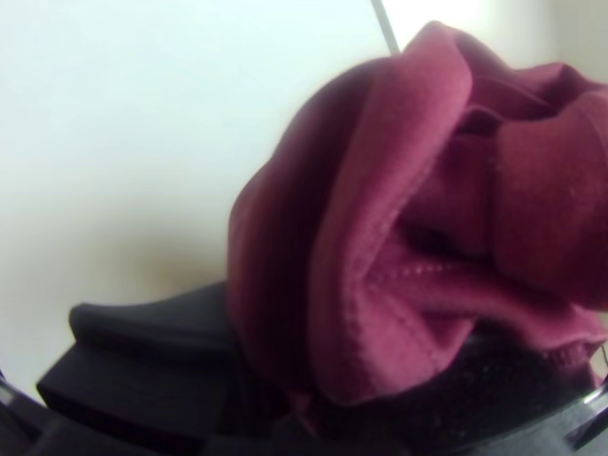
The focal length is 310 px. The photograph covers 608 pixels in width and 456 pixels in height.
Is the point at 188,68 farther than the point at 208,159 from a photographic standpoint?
No

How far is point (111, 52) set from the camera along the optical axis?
267mm

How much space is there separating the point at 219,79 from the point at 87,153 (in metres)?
0.205

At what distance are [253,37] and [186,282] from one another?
1.304 feet

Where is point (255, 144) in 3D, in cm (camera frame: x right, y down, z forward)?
(-7.1, -12.0, 42.5)

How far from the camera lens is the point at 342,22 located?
1.248 ft

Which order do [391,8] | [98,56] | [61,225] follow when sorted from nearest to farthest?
[98,56] → [61,225] → [391,8]

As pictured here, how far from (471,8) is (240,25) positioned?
1.706 ft

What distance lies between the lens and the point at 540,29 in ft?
1.993

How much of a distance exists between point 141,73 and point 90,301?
1.228 ft

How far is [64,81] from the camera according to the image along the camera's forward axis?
0.830 ft

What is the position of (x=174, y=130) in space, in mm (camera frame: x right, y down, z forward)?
(-171, -124, 360)

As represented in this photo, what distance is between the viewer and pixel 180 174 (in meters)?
0.395

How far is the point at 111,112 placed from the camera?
1.002 ft

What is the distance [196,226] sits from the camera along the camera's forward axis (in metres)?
0.446

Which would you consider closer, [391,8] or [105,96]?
[105,96]

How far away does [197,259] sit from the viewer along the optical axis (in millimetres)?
478

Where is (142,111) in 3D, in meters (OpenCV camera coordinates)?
(-0.206, -0.142, 0.326)

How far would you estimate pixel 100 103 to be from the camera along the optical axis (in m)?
0.292

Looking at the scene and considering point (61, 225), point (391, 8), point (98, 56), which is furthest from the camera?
point (391, 8)

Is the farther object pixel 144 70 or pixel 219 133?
pixel 219 133

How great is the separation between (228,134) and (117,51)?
0.194 metres

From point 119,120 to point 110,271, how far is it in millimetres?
236
